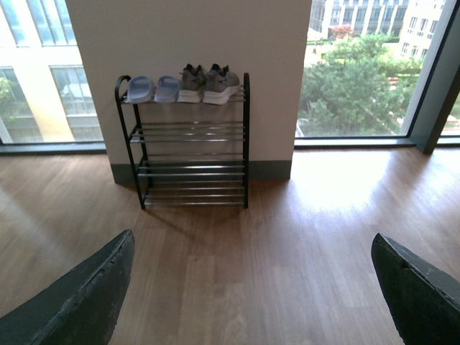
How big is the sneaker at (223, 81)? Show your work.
Real size ≈ 14.8 cm
Opposite edges: (219, 104), (227, 66)
Size in the image = √((227 - 219)² + (104 - 66)²) = 39 px
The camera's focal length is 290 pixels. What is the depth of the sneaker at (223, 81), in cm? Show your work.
Depth = focal length × real size / size in the image = 290 × 14.8 / 39 = 110.1 cm
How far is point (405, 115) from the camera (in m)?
1.703
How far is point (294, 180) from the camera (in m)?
1.471
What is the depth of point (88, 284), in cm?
7.2
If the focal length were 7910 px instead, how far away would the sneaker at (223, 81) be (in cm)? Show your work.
Depth = focal length × real size / size in the image = 7910 × 14.8 / 39 = 3001.7 cm
